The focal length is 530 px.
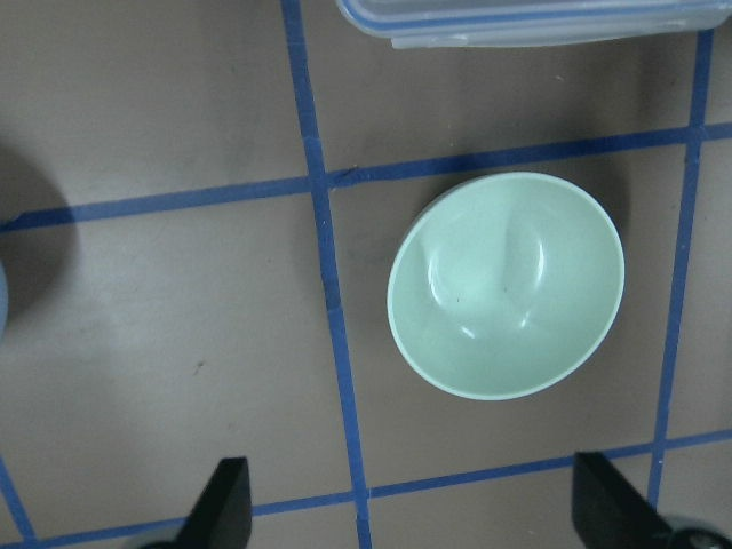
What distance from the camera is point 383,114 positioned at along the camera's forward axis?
1.016ft

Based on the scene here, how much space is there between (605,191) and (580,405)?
16.4 centimetres

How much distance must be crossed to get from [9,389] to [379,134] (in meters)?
0.292

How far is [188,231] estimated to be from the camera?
322mm

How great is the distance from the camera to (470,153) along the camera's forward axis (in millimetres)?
323

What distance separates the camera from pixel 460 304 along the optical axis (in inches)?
13.94

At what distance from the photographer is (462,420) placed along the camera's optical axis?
393mm

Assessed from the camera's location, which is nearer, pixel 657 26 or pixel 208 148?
pixel 657 26

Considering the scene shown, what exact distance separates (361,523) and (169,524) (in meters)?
0.146

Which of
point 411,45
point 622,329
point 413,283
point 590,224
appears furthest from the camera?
point 622,329

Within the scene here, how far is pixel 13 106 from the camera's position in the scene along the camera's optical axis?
288mm

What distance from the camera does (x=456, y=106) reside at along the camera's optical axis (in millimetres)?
312

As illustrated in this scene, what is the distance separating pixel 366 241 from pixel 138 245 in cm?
13.9

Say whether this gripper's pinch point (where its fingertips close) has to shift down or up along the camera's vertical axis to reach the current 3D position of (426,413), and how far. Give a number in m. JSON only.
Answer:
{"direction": "down", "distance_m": 0.044}

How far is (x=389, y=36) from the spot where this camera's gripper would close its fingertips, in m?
0.175

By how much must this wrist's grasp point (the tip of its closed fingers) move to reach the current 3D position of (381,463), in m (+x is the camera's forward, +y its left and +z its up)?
(0.239, 0.004, -0.086)

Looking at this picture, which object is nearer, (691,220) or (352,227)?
(352,227)

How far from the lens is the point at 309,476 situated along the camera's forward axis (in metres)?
0.396

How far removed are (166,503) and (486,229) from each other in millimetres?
306

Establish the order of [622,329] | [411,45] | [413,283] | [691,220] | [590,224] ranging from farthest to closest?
[622,329] > [691,220] > [413,283] > [590,224] > [411,45]

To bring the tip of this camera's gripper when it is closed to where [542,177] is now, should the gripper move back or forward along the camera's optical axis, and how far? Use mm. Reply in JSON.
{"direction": "forward", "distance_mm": 115}

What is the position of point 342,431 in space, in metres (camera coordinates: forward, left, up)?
(0.385, 0.022, -0.117)

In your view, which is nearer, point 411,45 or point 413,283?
point 411,45

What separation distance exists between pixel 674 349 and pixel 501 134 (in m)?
0.214

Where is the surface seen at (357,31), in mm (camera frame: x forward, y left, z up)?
(293, 9, 133)

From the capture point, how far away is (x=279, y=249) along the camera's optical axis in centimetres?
33.2

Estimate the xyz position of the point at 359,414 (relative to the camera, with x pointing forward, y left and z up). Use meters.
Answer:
(0.382, 0.010, -0.104)
